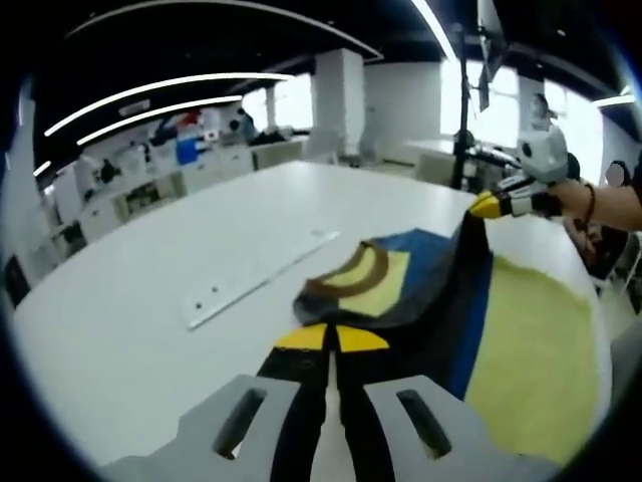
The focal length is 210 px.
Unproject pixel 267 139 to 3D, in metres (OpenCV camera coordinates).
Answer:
(-0.771, -1.203, 2.393)

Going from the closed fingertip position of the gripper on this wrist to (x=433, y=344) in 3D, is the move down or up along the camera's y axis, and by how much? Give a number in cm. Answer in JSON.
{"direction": "down", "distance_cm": 5.5}

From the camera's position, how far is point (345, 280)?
0.261 meters

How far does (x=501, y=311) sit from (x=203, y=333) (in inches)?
14.05

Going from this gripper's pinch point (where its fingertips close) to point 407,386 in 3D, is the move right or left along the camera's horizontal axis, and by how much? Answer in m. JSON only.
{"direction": "right", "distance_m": 0.028}

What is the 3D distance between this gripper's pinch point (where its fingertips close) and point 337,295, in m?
0.118

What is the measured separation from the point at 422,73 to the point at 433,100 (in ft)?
2.193

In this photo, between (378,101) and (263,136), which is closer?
(263,136)

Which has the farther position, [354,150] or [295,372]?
[354,150]

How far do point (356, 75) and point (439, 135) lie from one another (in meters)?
2.125

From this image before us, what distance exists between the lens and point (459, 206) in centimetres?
48.1

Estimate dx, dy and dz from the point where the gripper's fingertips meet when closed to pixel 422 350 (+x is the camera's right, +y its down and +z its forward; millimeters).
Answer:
(90, 57, 41)

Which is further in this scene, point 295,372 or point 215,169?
point 215,169

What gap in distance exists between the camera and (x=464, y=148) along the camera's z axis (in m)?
0.674

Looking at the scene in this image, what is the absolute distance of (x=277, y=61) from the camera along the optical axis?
386.0 centimetres

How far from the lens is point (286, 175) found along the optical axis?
0.780m

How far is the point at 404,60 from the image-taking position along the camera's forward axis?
322.0 centimetres

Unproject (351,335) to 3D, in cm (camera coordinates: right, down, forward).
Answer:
(1.1, 4.9, 9.6)

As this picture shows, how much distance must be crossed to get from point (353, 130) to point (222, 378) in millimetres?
4488

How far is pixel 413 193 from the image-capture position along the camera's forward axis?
1.861 feet

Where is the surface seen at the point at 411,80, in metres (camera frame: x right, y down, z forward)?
(1.732, -3.245, 3.360)

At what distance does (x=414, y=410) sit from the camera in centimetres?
4.4

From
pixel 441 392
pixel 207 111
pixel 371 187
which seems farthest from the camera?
pixel 207 111

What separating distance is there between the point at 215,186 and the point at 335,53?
171.42 inches

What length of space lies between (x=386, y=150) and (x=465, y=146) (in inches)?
160.93

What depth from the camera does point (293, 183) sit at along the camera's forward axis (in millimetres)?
673

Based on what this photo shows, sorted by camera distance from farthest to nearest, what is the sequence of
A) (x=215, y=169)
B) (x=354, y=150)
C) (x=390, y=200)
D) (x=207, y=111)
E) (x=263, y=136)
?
(x=207, y=111) → (x=354, y=150) → (x=263, y=136) → (x=215, y=169) → (x=390, y=200)
